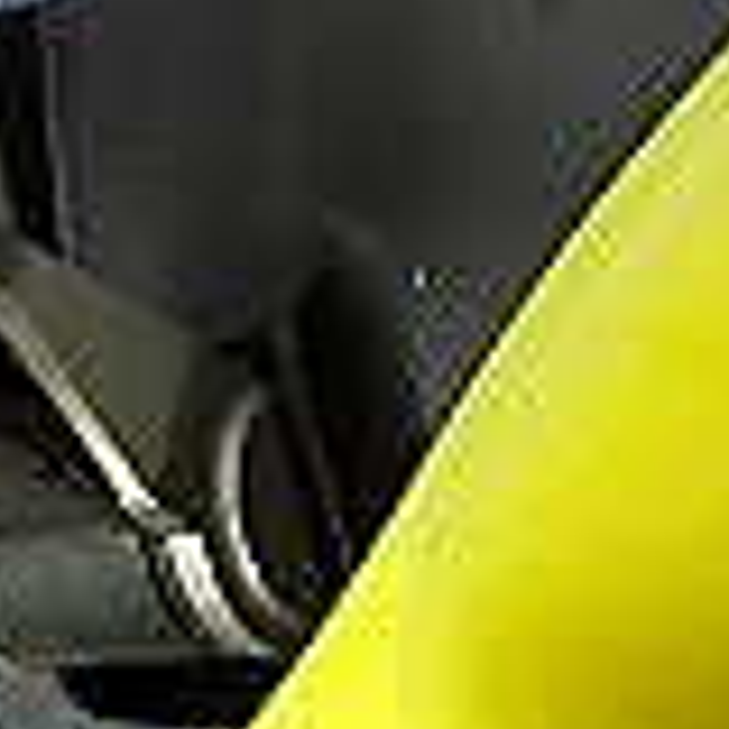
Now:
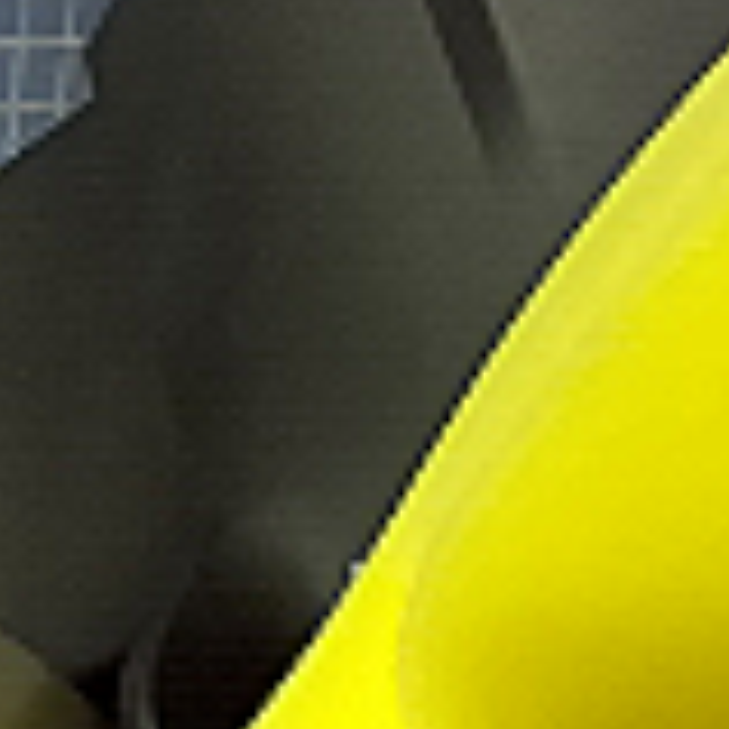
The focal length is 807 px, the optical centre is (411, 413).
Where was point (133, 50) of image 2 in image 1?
out of view
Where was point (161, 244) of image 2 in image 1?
[290, 31]
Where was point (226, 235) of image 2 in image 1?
[341, 29]
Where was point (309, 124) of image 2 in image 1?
out of view
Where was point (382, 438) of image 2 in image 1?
[444, 186]
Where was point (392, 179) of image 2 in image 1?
[468, 2]
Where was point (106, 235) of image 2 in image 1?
[229, 14]
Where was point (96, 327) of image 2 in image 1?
[221, 90]
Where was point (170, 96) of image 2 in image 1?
out of view
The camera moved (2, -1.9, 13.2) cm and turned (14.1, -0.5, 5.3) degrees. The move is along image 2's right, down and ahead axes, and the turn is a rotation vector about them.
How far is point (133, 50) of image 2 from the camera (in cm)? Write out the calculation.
Same point in image 1: out of view, so can't triangulate
Depth by eye ~ 28.4 cm
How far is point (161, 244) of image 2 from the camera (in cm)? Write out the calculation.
Same point in image 1: (290, 31)
Lens distortion: small
Corrected for the turn = (290, 31) rotated by (-14.1, 0.5, -5.3) degrees = (283, 264)
Parallax in x = 283 - 161 = 122 px
Pixels from centre = 283 - 411 = -128 px
Depth = (focal length * move right - pixels from centre * move ahead) / parallax = (807 * 2 - (-128) * 13.2) / 122 = (1614 - (-1689.6)) / 122 = 3303.6 / 122 = 27.1 cm
